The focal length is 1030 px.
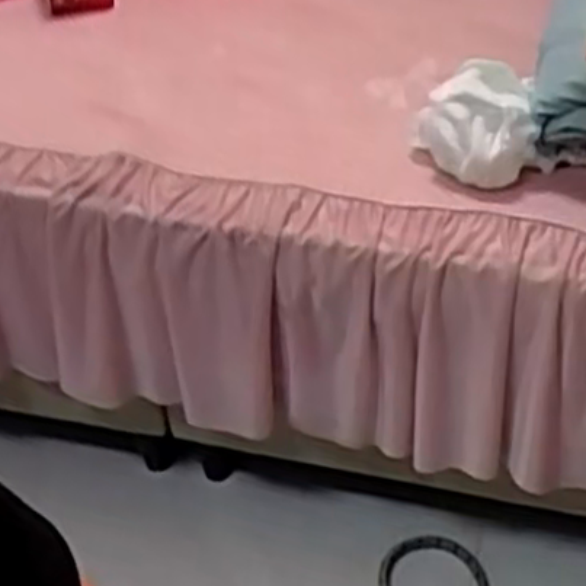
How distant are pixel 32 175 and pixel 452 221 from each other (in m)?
0.464

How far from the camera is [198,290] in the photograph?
3.718 feet

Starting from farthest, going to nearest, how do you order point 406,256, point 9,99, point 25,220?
point 9,99 > point 25,220 > point 406,256

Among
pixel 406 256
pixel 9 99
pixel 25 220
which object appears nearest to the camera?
pixel 406 256

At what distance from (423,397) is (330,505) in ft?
1.143

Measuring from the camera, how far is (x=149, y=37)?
1.446 meters

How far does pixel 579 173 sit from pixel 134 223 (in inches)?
18.97

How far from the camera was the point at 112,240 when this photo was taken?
44.88 inches

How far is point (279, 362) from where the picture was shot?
1.151m

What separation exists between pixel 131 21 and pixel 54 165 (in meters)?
0.404

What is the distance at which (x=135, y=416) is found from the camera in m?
1.295

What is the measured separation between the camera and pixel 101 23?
1464 mm

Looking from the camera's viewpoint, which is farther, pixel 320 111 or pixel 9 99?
pixel 9 99

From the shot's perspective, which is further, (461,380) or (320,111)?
(320,111)

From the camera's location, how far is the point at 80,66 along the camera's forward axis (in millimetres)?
1439

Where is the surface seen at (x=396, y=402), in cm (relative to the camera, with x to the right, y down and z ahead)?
(11.4, 12.1, 113.4)

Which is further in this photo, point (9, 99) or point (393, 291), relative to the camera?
point (9, 99)

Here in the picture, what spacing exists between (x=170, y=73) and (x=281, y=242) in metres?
0.465

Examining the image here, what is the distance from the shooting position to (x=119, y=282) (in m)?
1.168

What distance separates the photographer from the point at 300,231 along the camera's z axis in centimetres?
104.6

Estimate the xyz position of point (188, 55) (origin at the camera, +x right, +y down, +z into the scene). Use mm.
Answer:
(-142, -321, 1400)

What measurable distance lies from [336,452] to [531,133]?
17.71 inches

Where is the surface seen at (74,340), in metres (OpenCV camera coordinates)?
(-0.262, 0.058, 1.248)
